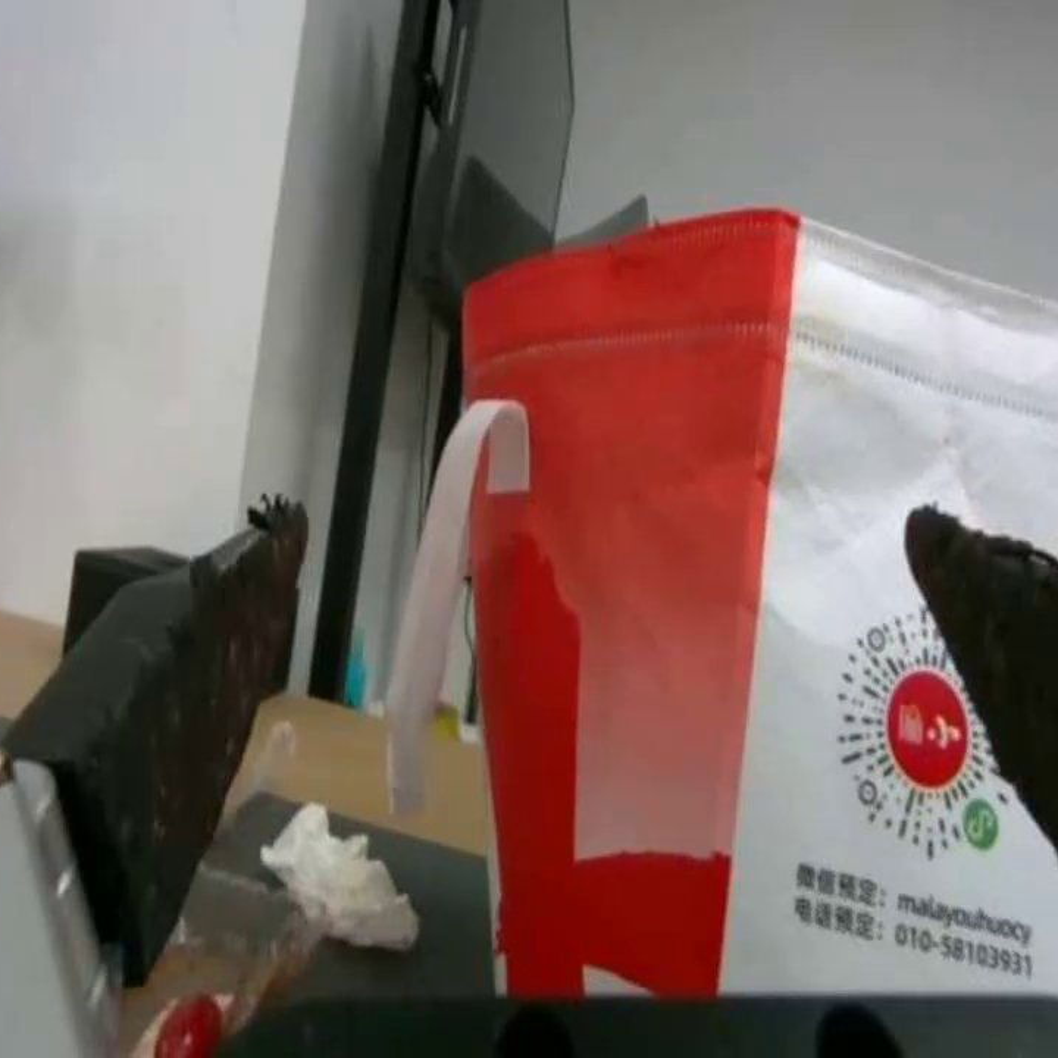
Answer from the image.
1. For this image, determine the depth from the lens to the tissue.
17 in
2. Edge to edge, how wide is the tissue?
2 in
